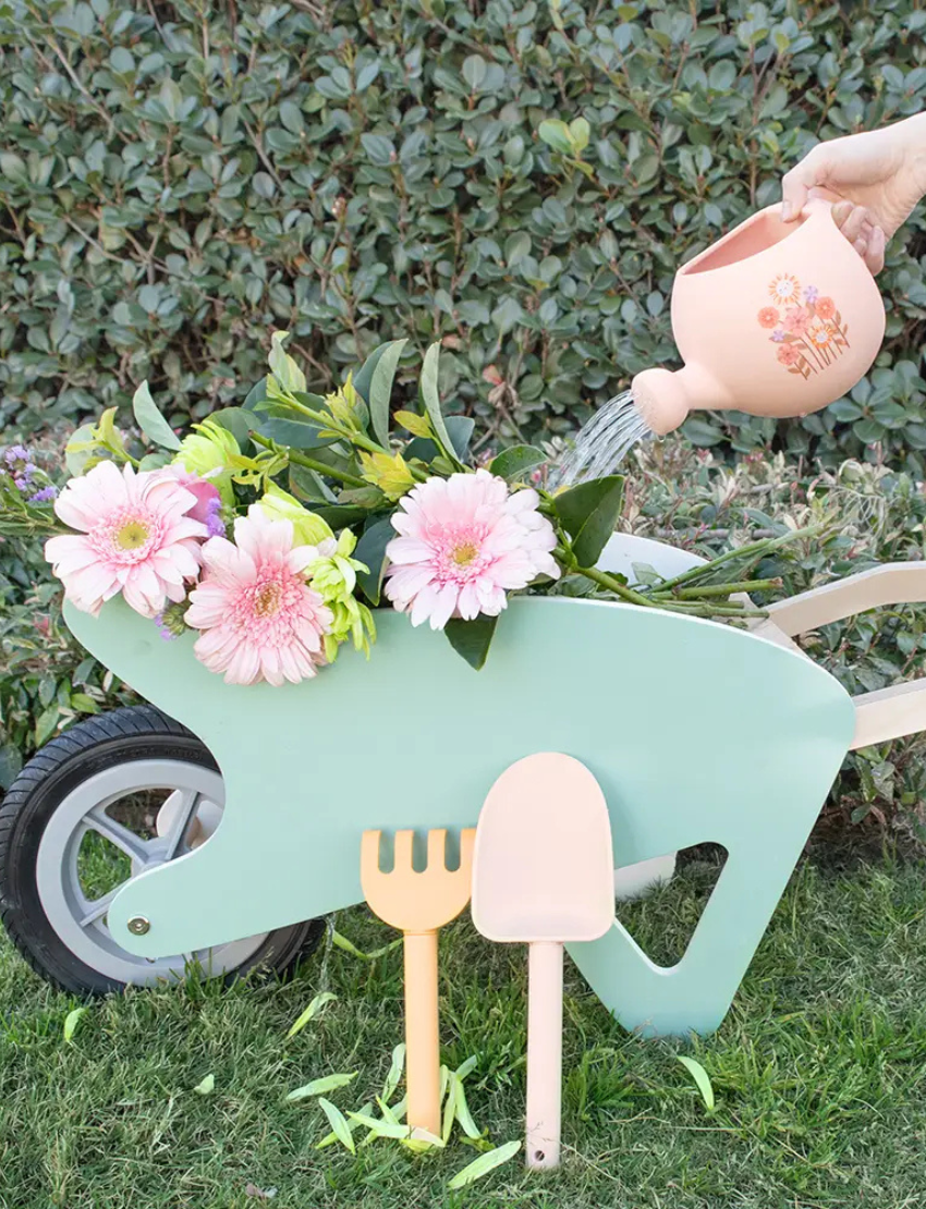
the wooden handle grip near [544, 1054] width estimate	0.019 meters
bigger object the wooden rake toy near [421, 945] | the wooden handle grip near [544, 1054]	The wooden rake toy
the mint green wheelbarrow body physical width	0.250 meters
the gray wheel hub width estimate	0.137 meters
